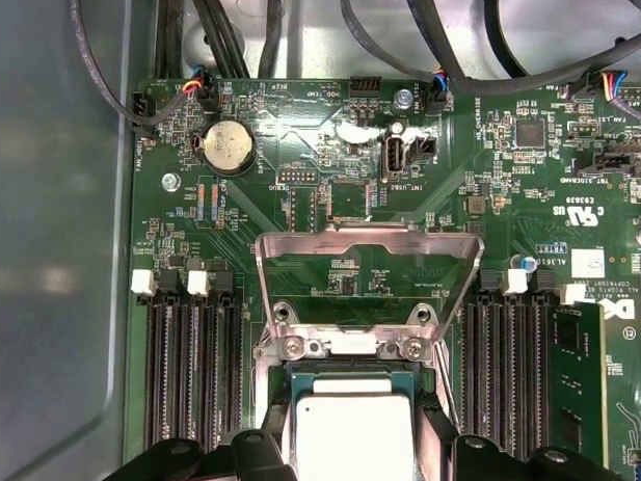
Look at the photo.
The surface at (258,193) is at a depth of 16.7 cm.
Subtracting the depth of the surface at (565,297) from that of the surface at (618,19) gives 4.1 cm.
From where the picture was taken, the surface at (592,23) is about 18.6 cm away.
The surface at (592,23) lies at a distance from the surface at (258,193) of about 16.8 cm.
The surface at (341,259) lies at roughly 16.5 cm from the camera.
